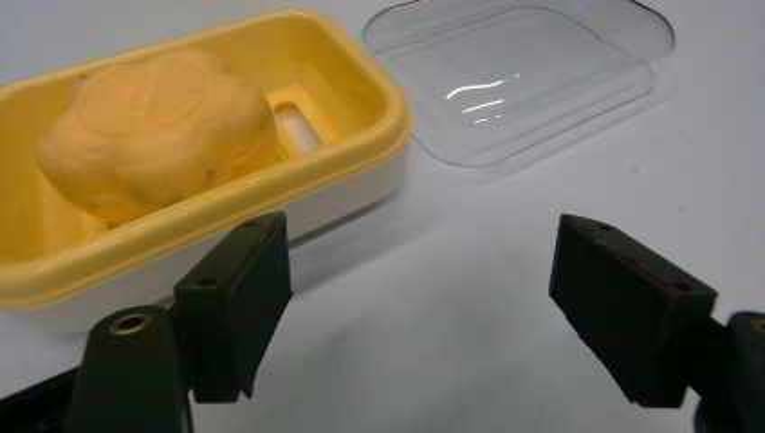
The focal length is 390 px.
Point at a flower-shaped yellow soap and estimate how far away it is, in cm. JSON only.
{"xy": [163, 130], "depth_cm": 10.5}
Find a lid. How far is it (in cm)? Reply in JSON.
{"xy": [511, 67], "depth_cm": 19.7}
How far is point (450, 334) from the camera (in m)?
0.117
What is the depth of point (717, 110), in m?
0.175
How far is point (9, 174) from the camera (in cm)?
12.3
